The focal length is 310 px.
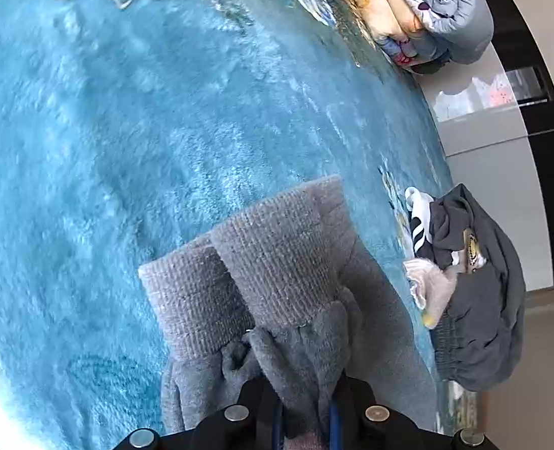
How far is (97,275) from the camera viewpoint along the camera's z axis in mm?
107

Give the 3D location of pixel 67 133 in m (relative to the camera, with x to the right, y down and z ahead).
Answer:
(-0.090, -0.043, 0.107)

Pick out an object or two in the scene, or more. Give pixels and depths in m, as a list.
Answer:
- blue blanket (70,143): 0.108 m
- trousers (276,299): 0.097 m

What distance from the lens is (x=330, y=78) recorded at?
0.390m

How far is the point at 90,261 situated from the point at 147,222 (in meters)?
0.033

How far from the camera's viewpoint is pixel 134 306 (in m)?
0.116

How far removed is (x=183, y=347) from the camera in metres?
0.100

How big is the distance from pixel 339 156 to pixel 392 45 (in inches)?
32.81

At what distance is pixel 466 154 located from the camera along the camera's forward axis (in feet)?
5.272

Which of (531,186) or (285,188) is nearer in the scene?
(285,188)

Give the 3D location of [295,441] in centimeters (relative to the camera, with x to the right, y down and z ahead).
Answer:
(0.5, 6.9, 8.2)

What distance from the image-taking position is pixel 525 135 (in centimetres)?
135.4

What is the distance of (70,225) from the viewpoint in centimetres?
10.3

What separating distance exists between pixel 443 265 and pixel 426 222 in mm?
80

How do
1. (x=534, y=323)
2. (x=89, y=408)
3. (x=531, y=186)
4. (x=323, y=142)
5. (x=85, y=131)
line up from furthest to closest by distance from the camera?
(x=534, y=323)
(x=531, y=186)
(x=323, y=142)
(x=85, y=131)
(x=89, y=408)

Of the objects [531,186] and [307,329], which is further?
[531,186]

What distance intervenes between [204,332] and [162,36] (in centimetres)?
17.8

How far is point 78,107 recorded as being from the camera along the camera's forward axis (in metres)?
0.113
